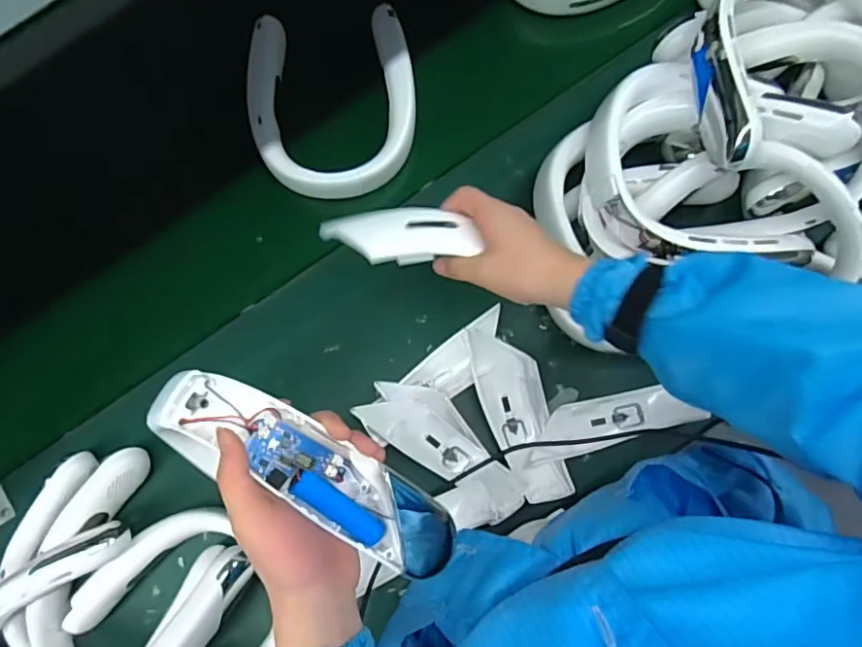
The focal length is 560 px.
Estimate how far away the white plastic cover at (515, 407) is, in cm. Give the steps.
Opposite edges: (491, 334), (543, 503)
Physical size ≈ 17.7 cm
Apparent size = √((543 − 491)² + (503 − 334)²) = 177 px
Depth = focal length × physical size / apparent size = 560 × 17.7 / 177 = 56.0 cm
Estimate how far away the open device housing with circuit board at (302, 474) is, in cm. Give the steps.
Opposite edges: (158, 393), (453, 552)
Physical size ≈ 21.9 cm
Apparent size = √((453 − 158)² + (552 − 393)²) = 335 px
Depth = focal length × physical size / apparent size = 560 × 21.9 / 335 = 36.6 cm
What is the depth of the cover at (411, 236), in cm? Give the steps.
Opposite edges: (321, 239), (471, 222)
Physical size ≈ 12.6 cm
Apparent size = √((471 − 321)² + (239 − 222)²) = 151 px
Depth = focal length × physical size / apparent size = 560 × 12.6 / 151 = 46.7 cm
